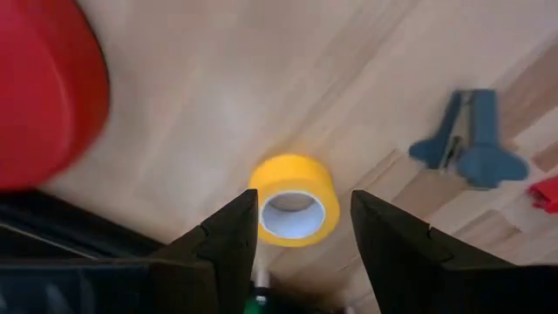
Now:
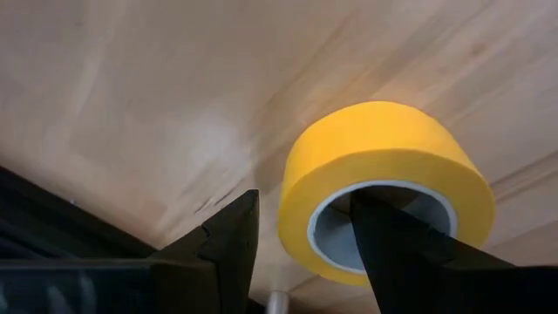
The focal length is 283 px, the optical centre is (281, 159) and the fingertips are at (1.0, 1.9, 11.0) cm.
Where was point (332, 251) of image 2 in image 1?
[276, 228]
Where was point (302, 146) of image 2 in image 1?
[256, 175]
